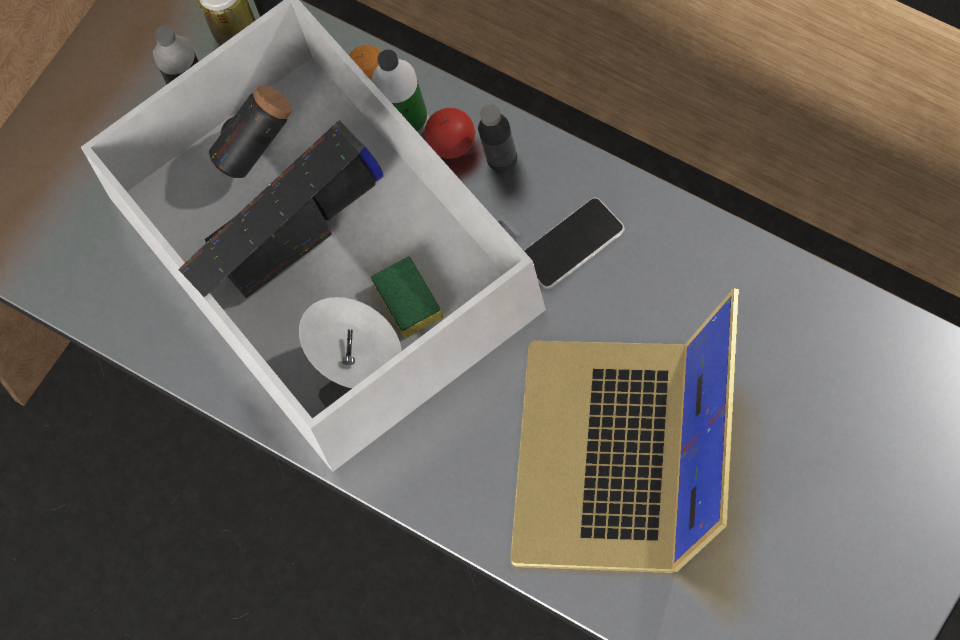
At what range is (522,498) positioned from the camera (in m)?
3.86

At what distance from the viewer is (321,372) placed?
151.41 inches

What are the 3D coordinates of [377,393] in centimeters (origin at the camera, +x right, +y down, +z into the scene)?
(-14.7, 10.5, 382.8)

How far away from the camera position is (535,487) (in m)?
3.86

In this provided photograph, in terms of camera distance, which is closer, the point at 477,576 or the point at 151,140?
the point at 151,140

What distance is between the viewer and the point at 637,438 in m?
3.87

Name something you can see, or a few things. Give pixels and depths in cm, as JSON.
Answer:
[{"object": "bolt", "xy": [348, 357], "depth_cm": 387.7}, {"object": "bottle", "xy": [497, 139], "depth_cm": 400.4}]

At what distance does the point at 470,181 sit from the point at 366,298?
0.25 metres

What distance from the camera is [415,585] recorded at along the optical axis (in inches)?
177.62

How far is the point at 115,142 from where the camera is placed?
4.04m

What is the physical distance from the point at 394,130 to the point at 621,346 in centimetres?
47.8

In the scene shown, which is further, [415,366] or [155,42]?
[155,42]

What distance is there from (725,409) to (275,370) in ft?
2.39

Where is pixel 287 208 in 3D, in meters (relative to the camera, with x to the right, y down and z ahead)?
(-0.271, -0.157, 3.753)

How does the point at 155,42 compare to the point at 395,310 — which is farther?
the point at 155,42

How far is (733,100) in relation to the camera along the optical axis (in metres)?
4.44

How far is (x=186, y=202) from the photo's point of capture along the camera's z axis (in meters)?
4.14

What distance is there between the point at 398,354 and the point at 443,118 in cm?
44.6
